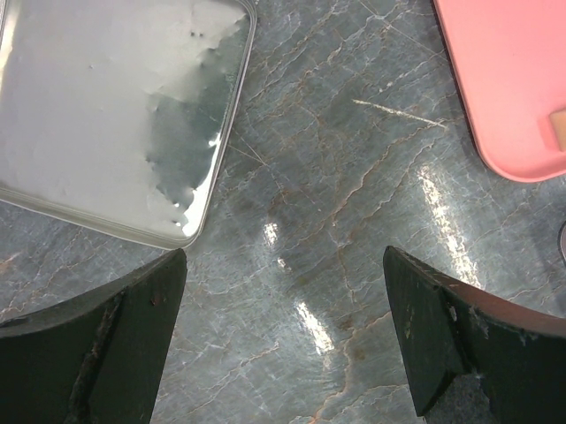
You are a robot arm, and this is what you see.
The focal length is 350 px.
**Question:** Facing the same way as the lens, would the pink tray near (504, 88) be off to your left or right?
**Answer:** right

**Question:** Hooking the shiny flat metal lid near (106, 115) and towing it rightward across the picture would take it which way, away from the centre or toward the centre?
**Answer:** toward the centre

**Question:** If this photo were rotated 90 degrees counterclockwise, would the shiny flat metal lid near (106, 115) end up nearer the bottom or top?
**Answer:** bottom

